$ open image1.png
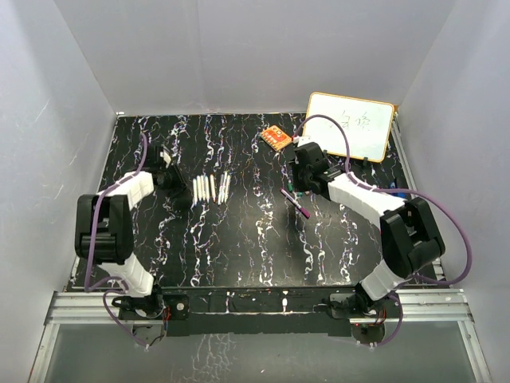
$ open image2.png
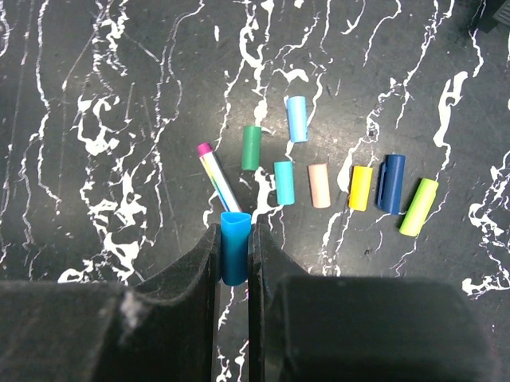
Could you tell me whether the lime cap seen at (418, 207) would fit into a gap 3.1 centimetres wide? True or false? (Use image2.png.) true
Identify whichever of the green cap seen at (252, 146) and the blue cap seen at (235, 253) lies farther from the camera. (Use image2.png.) the green cap
